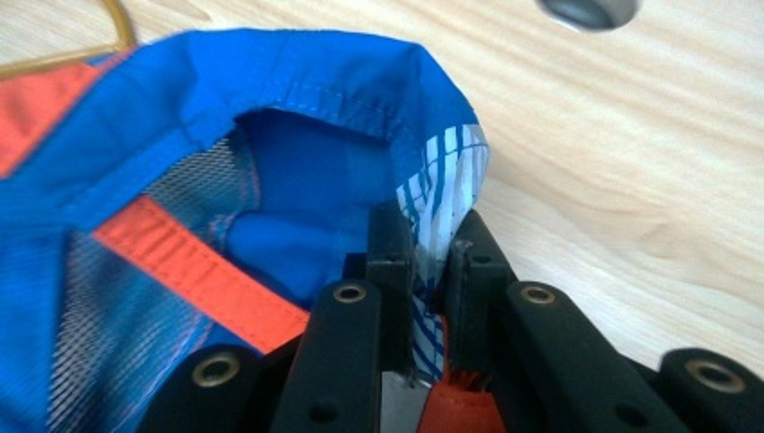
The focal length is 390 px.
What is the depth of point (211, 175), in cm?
11.0
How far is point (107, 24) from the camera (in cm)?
16.9
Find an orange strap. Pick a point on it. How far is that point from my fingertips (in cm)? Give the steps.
Where the fingertips would meet: at (412, 239), depth ≈ 11.2 cm
Orange strap: at (141, 233), depth ≈ 9.1 cm
Forward = object depth - fingertip depth = 9.1 - 11.2 = -2.1 cm
Right of the fingertips ≈ -6.5 cm
Down from the fingertips ≈ -0.2 cm
Distance = √(forward² + right² + down²) = √((-2.1)² + (-6.5)² + (-0.2)²) = 6.8 cm
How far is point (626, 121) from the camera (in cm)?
15.8
